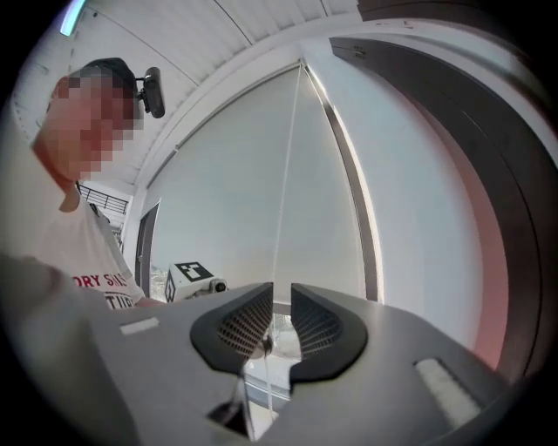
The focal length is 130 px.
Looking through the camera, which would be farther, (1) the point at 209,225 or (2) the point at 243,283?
(1) the point at 209,225

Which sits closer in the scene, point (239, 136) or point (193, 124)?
point (239, 136)

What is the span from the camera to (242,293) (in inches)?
3.27

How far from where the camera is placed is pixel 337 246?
356mm

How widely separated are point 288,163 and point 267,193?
145 mm

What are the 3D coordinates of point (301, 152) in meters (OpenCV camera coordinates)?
(0.072, -0.259, 0.472)

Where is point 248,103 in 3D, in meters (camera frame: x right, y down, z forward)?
(-0.263, -0.890, 0.788)

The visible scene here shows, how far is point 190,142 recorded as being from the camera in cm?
113.3

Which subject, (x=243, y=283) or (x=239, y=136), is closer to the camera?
(x=243, y=283)

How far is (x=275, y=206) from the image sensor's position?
47.3 cm

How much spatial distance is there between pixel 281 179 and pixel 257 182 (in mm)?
111

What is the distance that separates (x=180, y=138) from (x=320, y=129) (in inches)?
68.39

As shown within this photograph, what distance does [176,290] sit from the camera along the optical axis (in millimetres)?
136

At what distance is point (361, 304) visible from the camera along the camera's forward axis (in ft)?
0.210

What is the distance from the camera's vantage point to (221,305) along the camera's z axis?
6.3 cm

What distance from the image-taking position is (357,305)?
63 mm

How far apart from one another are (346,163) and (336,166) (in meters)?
0.036

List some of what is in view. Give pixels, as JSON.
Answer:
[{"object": "thin chain", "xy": [282, 199]}]
